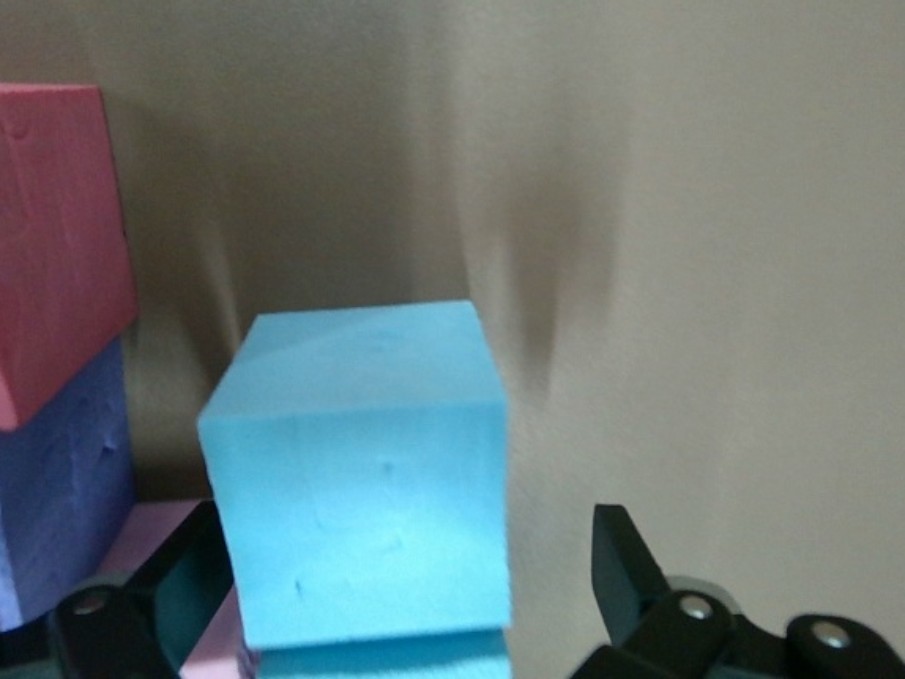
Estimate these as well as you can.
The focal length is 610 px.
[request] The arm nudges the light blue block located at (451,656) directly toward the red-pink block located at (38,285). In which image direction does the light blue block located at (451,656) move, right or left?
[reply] Left
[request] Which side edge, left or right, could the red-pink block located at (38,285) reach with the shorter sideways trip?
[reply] Left
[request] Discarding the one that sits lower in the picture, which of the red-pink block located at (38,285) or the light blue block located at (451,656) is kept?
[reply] The red-pink block
